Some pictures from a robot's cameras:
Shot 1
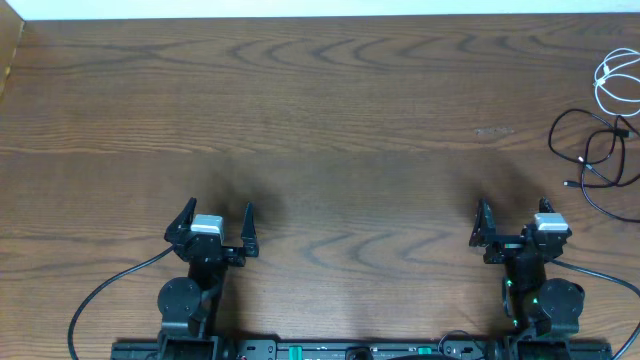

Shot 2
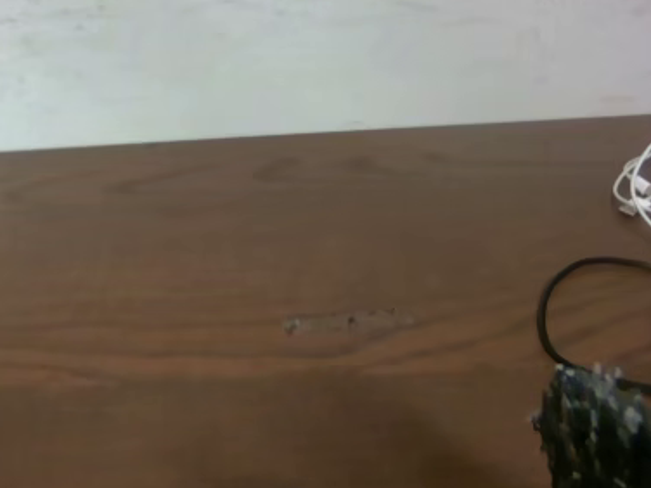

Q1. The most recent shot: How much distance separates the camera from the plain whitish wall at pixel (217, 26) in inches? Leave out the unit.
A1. 21.4

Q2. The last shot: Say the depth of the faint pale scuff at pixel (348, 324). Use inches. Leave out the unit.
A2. 14.1

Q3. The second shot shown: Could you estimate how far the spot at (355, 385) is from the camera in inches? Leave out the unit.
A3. 12.6

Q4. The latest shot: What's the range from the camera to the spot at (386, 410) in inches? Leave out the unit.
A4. 12.0

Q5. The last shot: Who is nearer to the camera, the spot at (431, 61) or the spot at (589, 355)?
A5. spot at (589, 355)

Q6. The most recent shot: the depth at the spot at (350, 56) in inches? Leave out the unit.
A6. 22.6

